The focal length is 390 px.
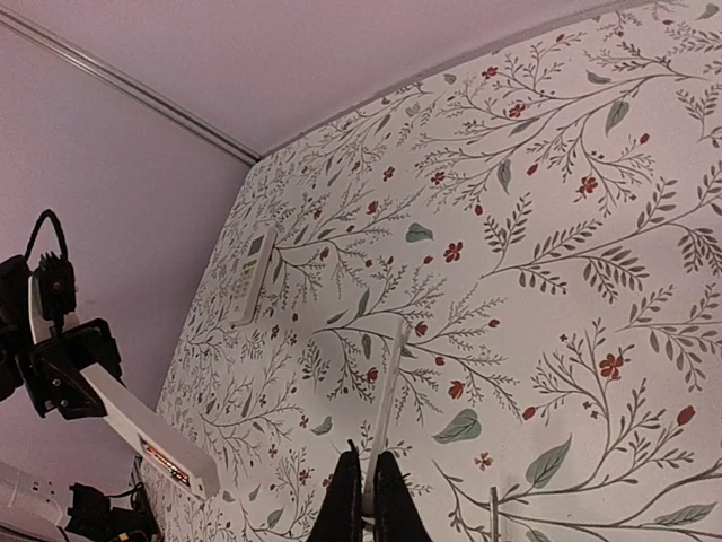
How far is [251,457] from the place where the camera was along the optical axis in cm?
35.8

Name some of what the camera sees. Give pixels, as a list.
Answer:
- thin white panel [392, 381]

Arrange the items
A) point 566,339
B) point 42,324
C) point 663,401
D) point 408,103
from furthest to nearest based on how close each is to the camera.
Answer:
point 408,103 > point 42,324 > point 566,339 > point 663,401

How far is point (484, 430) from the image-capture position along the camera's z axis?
200 mm

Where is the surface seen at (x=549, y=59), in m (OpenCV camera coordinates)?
(0.163, -0.182, 0.274)

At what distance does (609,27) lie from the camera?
233 millimetres

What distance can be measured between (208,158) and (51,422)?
26.73 inches

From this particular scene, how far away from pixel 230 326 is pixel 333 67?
39.8 cm

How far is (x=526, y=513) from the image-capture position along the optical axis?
159 mm

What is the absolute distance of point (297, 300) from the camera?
0.413 metres

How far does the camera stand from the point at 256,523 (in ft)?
1.007

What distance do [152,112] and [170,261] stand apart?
0.332 metres

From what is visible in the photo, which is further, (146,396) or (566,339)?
(146,396)

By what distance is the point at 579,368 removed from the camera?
0.175 meters

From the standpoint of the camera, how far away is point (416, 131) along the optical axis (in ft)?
1.241

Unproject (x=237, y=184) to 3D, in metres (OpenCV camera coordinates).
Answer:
(-0.289, -0.195, 0.843)

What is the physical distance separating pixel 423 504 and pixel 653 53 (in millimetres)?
349

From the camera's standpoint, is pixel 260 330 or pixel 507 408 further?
pixel 260 330
